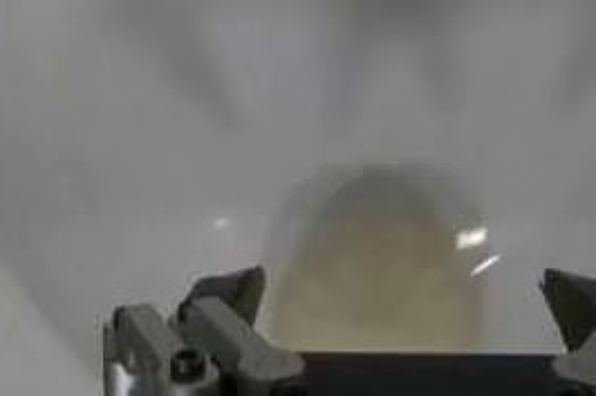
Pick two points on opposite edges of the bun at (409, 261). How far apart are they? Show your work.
Physical size ≈ 7.6 cm
Endpoints: (292, 261), (473, 261)
Size in pixels = 473 - 292 = 181 px
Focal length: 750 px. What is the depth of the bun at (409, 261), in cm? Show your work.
Depth = focal length × physical size / size in pixels = 750 × 7.6 / 181 = 31.5 cm
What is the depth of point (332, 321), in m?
0.308
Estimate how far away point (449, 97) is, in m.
0.309
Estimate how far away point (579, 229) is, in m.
0.316
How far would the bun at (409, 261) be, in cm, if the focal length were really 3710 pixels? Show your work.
Depth = focal length × physical size / size in pixels = 3710 × 7.6 / 181 = 155.8 cm
